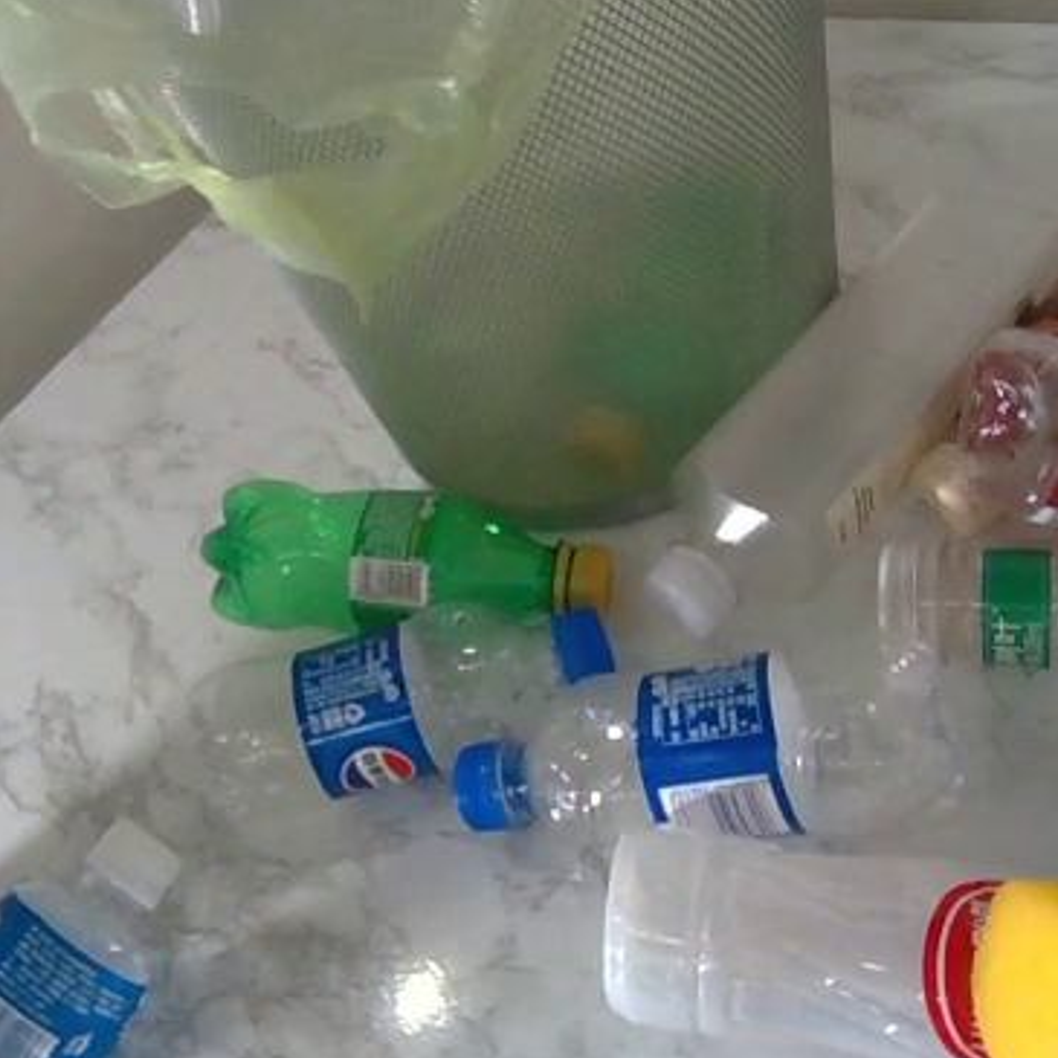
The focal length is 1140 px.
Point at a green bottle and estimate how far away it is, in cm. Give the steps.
Pixel: (398, 560)
Opposite edges: (201, 551), (609, 566)
Span in the image = √((609 − 201)² + (566 − 551)²) = 408 px
Physical span ≈ 16.2 cm
Distance = focal length × physical span / span in the image = 1140 × 16.2 / 408 = 45.3 cm
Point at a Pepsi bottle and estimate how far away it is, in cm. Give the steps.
Pixel: (384, 720)
Opposite edges: (208, 755), (611, 647)
Span in the image = √((611 − 208)² + (755 − 647)²) = 417 px
Physical span ≈ 15.3 cm
Distance = focal length × physical span / span in the image = 1140 × 15.3 / 417 = 41.8 cm
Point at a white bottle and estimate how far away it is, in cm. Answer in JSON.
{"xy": [789, 937], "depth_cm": 29.5}
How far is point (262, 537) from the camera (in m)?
0.460
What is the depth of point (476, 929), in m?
0.388
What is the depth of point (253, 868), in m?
0.436
